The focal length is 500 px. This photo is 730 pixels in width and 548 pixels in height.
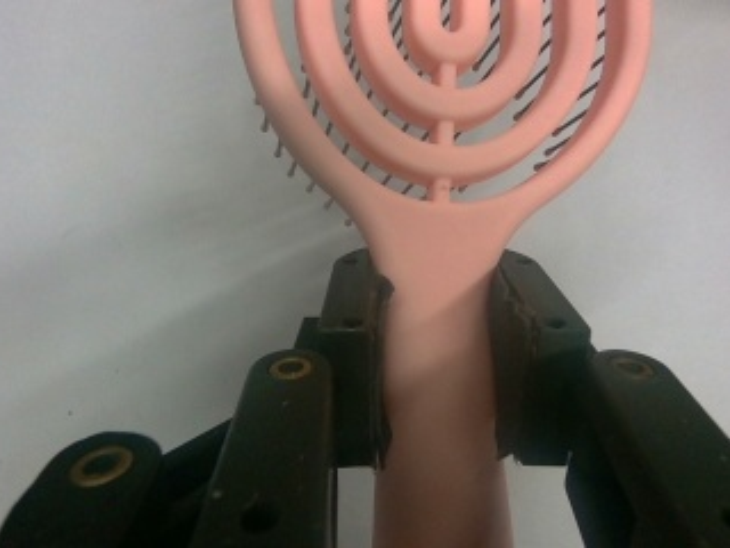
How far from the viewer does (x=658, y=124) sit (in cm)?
16.5

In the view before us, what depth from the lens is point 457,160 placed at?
7.5cm

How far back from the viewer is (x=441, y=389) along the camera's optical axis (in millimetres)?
79

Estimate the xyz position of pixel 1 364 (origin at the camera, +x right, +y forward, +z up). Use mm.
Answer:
(-103, 144, -26)

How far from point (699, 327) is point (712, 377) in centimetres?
1.5

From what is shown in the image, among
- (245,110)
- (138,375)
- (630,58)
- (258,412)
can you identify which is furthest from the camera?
(245,110)

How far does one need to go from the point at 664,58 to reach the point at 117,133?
7.51 inches

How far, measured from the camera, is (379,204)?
0.246 ft

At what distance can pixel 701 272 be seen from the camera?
151mm

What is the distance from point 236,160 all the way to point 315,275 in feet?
0.153

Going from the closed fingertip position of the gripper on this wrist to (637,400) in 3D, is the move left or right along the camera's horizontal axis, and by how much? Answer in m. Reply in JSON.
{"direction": "right", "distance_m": 0.021}

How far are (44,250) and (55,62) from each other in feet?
0.220

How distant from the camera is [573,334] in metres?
0.068

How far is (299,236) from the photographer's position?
0.155 meters

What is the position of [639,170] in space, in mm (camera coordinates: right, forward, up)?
(92, 160, 35)

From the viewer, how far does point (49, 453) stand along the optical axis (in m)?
0.138

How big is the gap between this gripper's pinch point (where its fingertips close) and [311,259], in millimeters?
51

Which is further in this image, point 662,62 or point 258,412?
point 662,62

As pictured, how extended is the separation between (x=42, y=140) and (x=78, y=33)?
0.042 metres

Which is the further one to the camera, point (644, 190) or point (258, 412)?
point (644, 190)

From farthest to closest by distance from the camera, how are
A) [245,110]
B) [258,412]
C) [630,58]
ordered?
1. [245,110]
2. [630,58]
3. [258,412]

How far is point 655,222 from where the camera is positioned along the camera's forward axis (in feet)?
0.510

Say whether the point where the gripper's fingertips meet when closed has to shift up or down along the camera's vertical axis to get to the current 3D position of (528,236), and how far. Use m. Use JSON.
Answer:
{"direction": "up", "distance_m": 0.019}

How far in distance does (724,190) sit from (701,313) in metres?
0.044

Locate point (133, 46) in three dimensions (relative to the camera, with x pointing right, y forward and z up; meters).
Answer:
(-0.079, 0.173, 0.078)

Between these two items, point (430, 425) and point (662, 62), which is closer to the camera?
point (430, 425)

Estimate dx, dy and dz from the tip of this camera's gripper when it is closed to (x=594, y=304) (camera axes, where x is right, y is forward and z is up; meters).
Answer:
(0.056, 0.035, -0.002)
